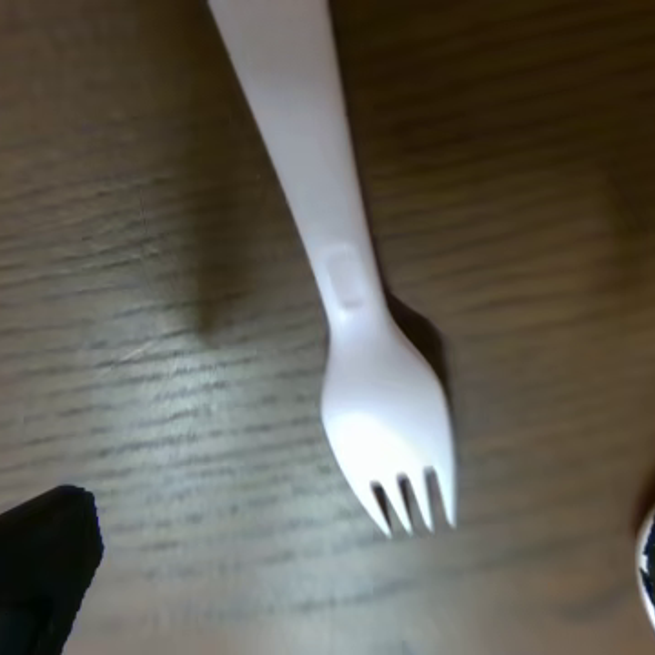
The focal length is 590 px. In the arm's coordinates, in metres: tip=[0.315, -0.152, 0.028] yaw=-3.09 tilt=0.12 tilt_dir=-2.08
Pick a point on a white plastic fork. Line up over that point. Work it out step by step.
White plastic fork: pixel (382, 399)
Going straight down, the gripper lands at: (357, 430)
Gap right in the picture ≈ 0.005 m
Gap up in the picture ≈ 0.008 m
Picture right, in the arm's axes = (cos(yaw), sin(yaw)) = (cos(-3.09), sin(-3.09)) = (-0.999, -0.052)
Picture up, in the arm's axes = (-sin(yaw), cos(yaw)) = (0.052, -0.999)
Move = gap right * picture right + gap up * picture up = 0.005 * (-0.999, -0.052) + 0.008 * (0.052, -0.999) = (-0.005, -0.008) m
New position = tip + move = (0.315, -0.152) + (-0.005, -0.008) = (0.310, -0.160) m
Length of the move = sqrt((-0.005)^2 + (-0.008)^2) = 0.009 m
Already lined up (within 0.02 m)? 0.009 < 0.02, so yes
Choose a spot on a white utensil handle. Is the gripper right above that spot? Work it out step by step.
White utensil handle: pixel (273, 30)
Going straight down, the gripper lands at: (357, 430)
Gap right in the picture ≈ -0.015 m
Gap up in the picture ≈ 0.080 m
Picture right, in the arm's axes = (cos(yaw), sin(yaw)) = (cos(-3.09), sin(-3.09)) = (-0.999, -0.052)
Picture up, in the arm's axes = (-sin(yaw), cos(yaw)) = (0.052, -0.999)
Move = gap right * picture right + gap up * picture up = -0.015 * (-0.999, -0.052) + 0.080 * (0.052, -0.999) = (0.019, -0.079) m
New position = tip + move = (0.315, -0.152) + (0.019, -0.079) = (0.334, -0.231) m
Length of the move = sqrt(0.019^2 + (-0.079)^2) = 0.081 m
Lined up (within 0.02 m)? 0.081 >= 0.02, so no
